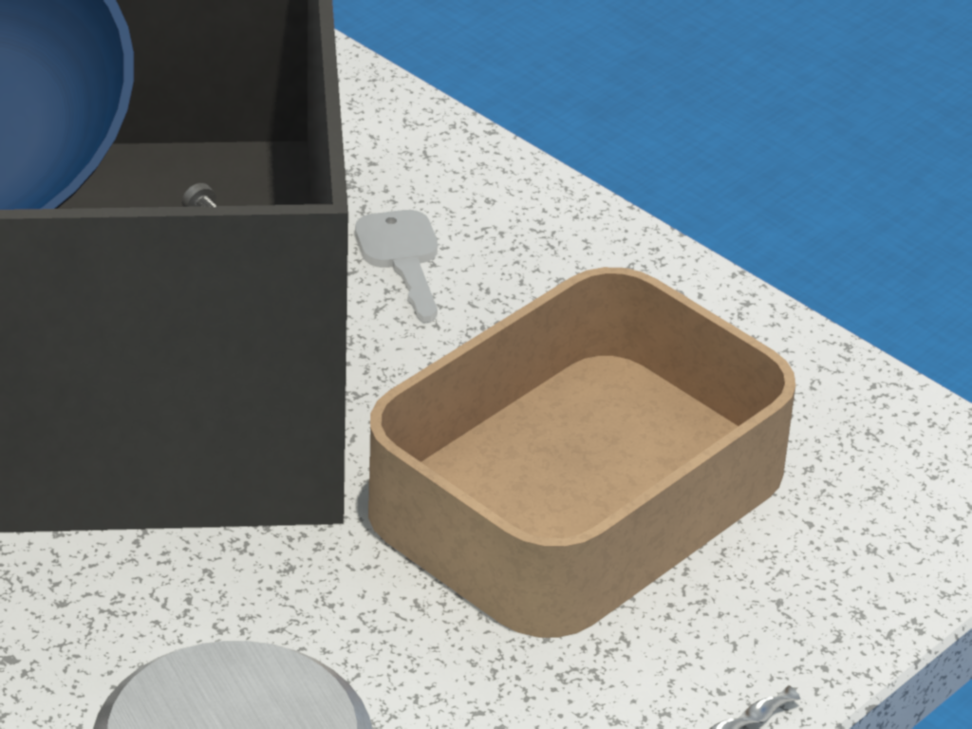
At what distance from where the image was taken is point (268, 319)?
90.3 cm

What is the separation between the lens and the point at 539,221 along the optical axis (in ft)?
3.540

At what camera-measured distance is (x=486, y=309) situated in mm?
1041

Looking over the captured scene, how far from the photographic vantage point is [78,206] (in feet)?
3.512

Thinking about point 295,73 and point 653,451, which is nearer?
point 653,451

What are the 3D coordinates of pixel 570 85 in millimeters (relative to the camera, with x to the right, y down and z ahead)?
(68, -226, 2536)

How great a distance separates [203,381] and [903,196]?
1582mm

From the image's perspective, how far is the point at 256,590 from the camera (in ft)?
3.065

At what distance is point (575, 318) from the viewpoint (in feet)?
3.293

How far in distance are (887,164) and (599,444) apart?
4.993 feet

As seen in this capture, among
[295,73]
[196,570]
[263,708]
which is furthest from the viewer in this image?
[295,73]

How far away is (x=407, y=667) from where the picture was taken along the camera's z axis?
912 millimetres

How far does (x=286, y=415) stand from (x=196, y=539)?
0.173 feet

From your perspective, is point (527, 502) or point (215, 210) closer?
point (215, 210)

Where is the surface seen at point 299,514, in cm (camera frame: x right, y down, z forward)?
(-5.7, 4.6, 95.4)

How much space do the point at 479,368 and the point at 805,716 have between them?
156mm

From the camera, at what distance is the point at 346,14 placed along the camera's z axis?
8.539 feet

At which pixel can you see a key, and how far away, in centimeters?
(401,252), 105.7 centimeters
